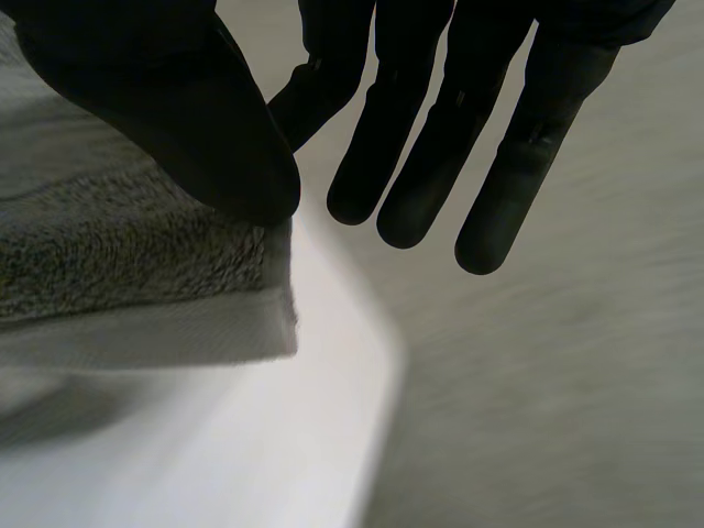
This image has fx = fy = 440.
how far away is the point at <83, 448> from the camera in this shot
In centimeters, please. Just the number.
24.7

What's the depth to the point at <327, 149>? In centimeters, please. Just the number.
62.1

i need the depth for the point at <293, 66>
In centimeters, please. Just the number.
59.4

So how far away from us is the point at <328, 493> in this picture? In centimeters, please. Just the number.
38.5

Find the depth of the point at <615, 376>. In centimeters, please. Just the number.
61.7

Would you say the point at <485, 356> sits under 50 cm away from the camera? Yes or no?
no

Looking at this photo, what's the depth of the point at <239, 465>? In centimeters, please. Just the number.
32.4

